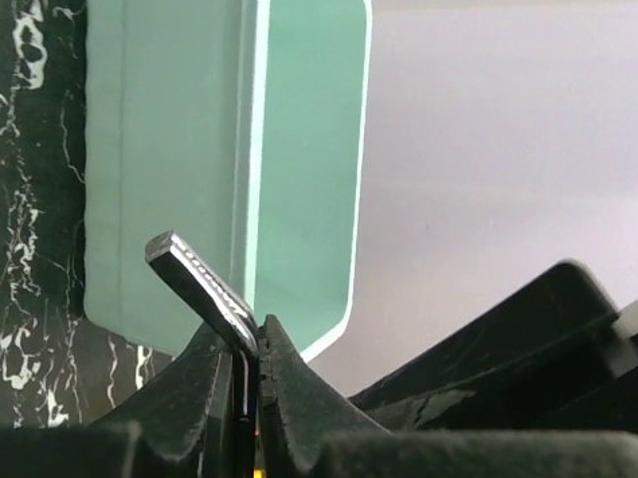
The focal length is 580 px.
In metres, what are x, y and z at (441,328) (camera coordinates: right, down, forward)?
(0.166, 0.123, 0.823)

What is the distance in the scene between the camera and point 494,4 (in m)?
0.81

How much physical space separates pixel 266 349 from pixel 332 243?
1.339 ft

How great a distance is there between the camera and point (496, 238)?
31.72 inches

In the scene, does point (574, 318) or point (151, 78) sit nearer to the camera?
point (574, 318)

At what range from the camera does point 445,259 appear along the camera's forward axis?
32.46 inches

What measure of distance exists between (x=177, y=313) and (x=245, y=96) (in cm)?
13.9

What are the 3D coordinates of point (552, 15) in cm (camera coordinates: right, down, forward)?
(30.0, -29.0, 78.7)

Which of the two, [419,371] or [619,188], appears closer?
[419,371]

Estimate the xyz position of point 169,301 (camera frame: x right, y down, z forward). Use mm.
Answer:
(-94, 39, 357)

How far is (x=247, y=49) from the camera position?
30.8cm

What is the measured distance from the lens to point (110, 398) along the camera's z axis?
444 millimetres

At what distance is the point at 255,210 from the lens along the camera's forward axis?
0.32 meters

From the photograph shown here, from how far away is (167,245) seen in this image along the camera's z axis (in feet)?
0.34

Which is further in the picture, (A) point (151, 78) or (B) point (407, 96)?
(B) point (407, 96)

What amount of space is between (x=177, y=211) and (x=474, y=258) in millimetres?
554

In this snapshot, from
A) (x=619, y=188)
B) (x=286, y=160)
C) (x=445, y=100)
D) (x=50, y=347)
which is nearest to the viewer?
(x=50, y=347)

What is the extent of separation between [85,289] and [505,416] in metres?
0.30

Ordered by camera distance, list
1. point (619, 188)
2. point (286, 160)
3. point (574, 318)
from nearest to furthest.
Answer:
1. point (574, 318)
2. point (286, 160)
3. point (619, 188)

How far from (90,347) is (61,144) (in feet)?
0.49

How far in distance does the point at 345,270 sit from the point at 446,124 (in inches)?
15.42

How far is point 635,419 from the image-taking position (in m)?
0.18

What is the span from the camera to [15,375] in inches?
13.76
